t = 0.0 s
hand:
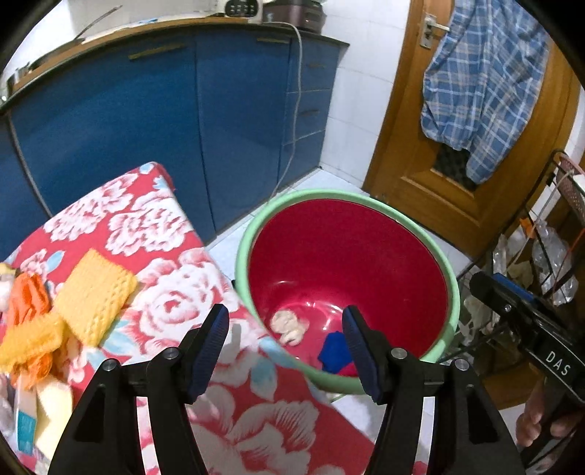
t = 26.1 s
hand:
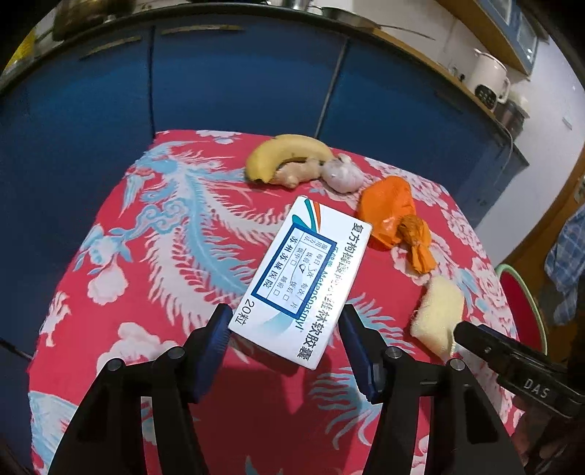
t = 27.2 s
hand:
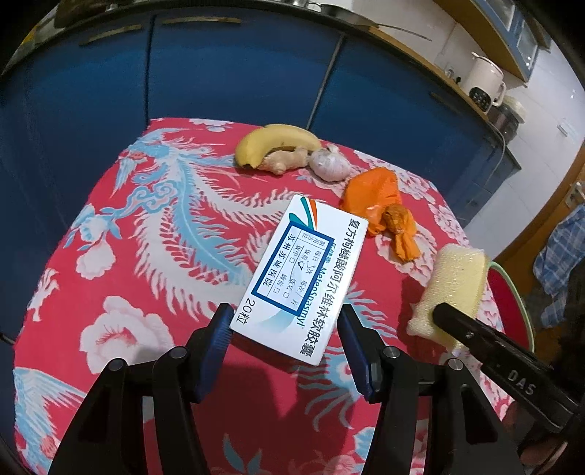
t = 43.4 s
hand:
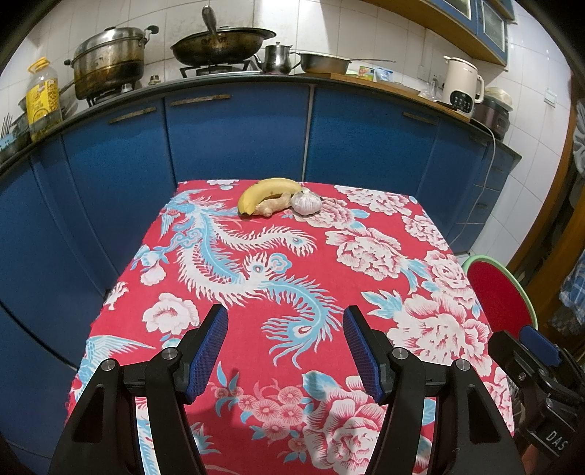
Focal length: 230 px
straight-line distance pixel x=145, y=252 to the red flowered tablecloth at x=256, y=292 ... 0.196 m
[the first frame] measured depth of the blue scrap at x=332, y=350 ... 0.362 m
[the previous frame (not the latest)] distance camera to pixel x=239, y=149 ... 0.233 m
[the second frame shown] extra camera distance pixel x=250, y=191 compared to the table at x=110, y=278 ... 0.099 m
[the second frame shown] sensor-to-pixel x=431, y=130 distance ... 0.499 m
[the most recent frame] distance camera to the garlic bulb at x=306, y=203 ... 0.381 m
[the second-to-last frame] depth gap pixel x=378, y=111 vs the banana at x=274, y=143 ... 0.194 m
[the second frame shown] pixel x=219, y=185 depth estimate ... 0.237 m
